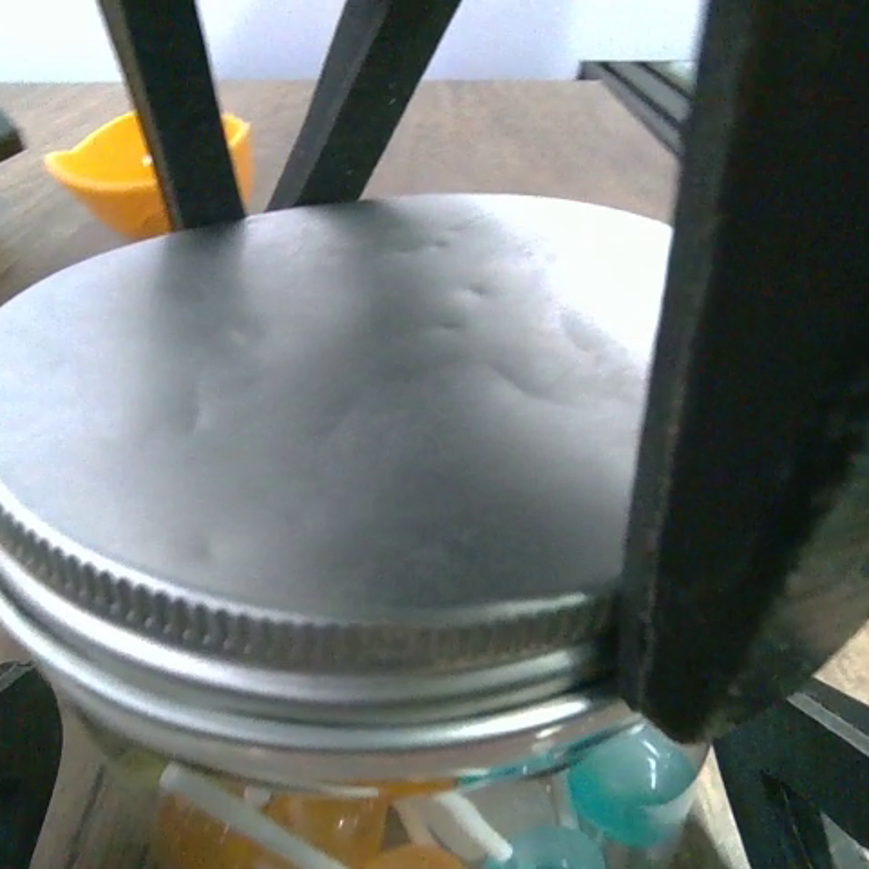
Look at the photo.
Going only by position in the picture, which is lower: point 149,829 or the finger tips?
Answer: Point 149,829
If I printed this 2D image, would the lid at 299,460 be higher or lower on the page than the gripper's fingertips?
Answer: Higher
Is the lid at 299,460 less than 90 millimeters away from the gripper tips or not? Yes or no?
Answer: Yes
